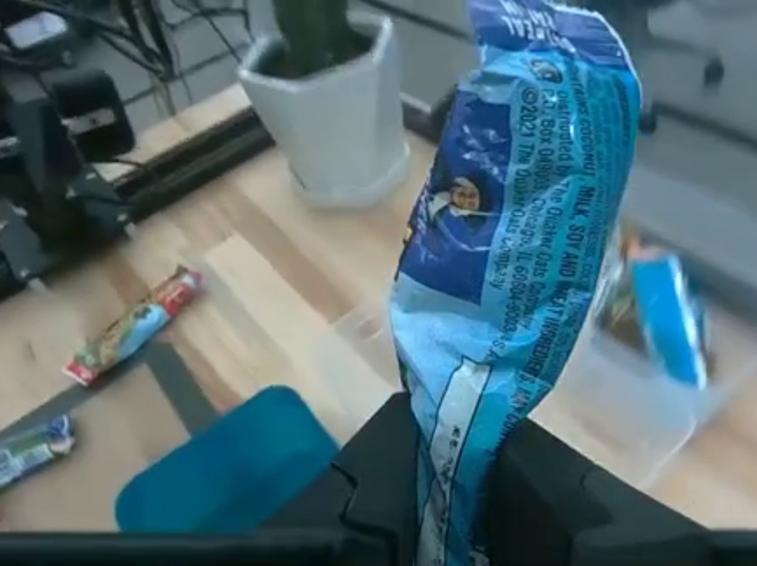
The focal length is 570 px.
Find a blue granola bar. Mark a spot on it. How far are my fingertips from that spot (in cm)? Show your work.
Where the fingertips would meet: pixel (442, 414), depth ≈ 10.9 cm
Blue granola bar: pixel (516, 229), depth ≈ 8.2 cm
Forward = object depth - fingertip depth = 8.2 - 10.9 = -2.7 cm
Right of the fingertips ≈ 0.8 cm
Down from the fingertips ≈ -3.1 cm
Distance = sqrt(forward^2 + right^2 + down^2) = sqrt((-2.7)^2 + 0.8^2 + (-3.1)^2) = 4.2 cm
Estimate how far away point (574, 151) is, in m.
0.079
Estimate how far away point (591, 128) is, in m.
0.078
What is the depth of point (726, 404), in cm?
37.7
